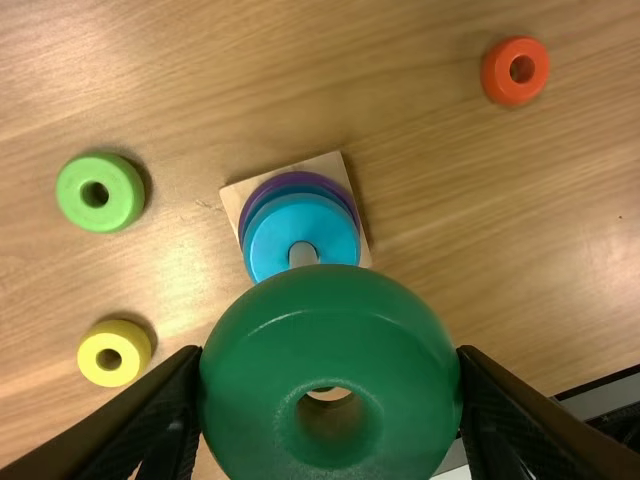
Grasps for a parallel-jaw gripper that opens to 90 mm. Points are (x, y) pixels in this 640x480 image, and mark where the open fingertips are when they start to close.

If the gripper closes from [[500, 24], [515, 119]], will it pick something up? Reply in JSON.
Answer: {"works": true}

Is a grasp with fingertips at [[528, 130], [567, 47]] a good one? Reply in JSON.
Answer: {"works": false, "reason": "misses"}

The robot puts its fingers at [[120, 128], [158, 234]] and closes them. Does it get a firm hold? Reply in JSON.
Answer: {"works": false, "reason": "slips"}

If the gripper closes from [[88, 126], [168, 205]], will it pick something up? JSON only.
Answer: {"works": false, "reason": "slips"}

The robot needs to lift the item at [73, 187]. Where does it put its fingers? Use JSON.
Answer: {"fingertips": [[85, 138], [129, 242]]}

